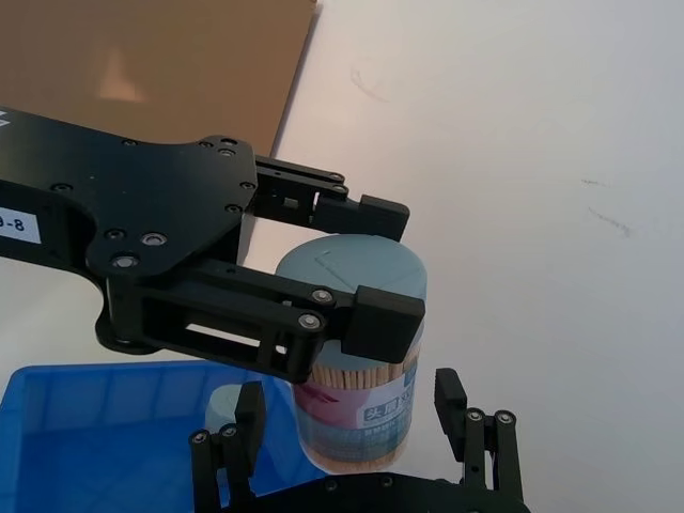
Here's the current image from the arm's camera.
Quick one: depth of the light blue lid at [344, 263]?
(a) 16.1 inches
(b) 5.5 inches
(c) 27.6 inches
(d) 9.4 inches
(b)
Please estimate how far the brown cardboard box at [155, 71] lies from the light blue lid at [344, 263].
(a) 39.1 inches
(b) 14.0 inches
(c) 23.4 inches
(c)
